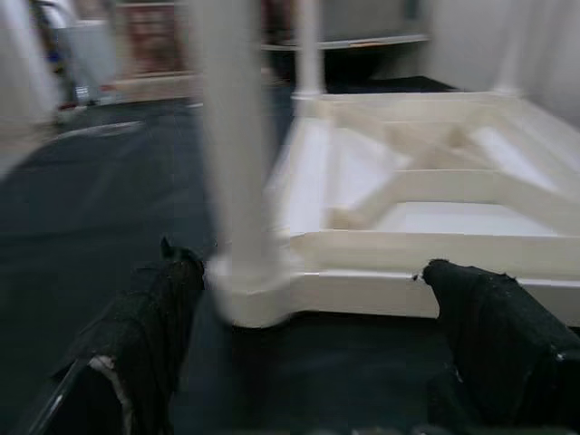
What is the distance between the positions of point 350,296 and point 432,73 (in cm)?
76.1

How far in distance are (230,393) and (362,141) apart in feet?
1.237

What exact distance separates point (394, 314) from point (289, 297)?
6.3 cm

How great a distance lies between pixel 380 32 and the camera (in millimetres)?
763

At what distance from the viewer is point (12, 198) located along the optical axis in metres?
0.408

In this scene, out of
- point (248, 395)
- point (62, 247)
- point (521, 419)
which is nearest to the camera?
point (521, 419)

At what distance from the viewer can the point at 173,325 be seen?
8.2cm

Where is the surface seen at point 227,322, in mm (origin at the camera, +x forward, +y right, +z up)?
(230, -41, -65)

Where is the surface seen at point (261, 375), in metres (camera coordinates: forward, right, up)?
(0.198, -0.017, -0.085)

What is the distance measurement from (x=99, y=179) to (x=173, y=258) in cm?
40.5

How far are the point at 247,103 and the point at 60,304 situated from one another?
20.9 centimetres

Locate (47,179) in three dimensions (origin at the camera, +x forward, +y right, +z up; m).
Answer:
(0.450, -0.301, 0.048)

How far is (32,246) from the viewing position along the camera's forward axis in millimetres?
321

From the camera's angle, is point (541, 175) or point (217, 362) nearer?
point (217, 362)

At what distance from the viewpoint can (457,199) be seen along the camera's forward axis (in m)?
0.337

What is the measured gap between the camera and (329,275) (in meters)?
0.209

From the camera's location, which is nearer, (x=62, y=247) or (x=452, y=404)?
(x=452, y=404)

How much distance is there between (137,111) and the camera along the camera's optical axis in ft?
2.458

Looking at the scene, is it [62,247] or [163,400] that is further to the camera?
[62,247]

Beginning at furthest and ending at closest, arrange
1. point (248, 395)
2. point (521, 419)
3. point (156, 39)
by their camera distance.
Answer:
point (156, 39) → point (248, 395) → point (521, 419)

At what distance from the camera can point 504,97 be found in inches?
21.20

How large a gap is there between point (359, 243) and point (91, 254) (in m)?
0.225

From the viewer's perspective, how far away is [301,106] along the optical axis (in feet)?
1.879
